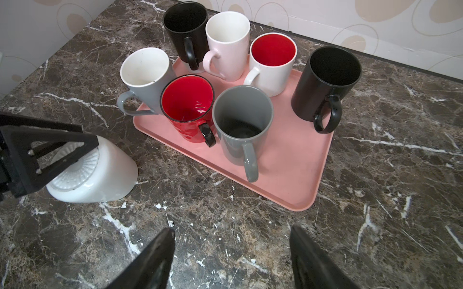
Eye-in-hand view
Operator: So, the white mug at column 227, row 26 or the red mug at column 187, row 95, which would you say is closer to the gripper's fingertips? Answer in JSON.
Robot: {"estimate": "red mug"}
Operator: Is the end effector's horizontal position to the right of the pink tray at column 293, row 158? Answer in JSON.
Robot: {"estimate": false}
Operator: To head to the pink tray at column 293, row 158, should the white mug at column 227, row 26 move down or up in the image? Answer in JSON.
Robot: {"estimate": "down"}
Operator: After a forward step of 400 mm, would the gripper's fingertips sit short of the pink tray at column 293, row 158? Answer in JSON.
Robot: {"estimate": false}
